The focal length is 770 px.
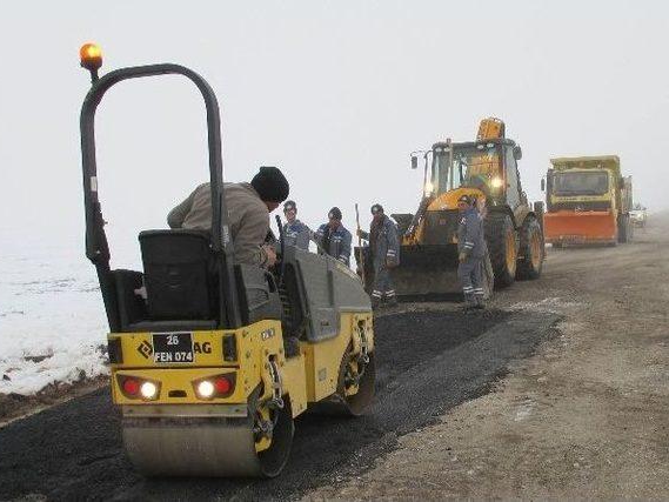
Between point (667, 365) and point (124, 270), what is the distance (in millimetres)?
5424

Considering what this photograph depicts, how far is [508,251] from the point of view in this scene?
1408 centimetres

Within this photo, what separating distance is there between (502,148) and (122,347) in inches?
442

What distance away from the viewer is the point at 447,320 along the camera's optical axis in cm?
1076

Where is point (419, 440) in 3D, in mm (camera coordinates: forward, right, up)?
(5166, 563, -1260)

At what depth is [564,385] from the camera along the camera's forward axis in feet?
22.0

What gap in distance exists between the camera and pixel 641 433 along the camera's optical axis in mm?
5233

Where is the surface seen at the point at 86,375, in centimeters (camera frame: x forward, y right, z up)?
(830, -267, -134)

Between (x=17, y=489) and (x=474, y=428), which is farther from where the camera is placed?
(x=474, y=428)

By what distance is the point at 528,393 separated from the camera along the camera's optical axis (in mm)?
6429

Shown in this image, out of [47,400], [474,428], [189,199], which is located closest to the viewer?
[189,199]

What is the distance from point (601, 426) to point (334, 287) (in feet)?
6.87

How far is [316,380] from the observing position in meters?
5.03

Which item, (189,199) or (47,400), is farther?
(47,400)

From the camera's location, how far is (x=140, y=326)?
4.15m

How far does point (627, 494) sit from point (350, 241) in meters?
8.31

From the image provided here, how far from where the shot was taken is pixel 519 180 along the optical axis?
1515cm

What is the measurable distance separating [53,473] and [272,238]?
200cm

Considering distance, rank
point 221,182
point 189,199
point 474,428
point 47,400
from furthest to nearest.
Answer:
point 47,400, point 474,428, point 189,199, point 221,182

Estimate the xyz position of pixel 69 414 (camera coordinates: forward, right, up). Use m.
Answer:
(6.37, -2.19, -1.35)

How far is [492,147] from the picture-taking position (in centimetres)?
1434

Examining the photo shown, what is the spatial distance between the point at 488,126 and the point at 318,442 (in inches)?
460

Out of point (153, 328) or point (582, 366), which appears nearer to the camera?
point (153, 328)
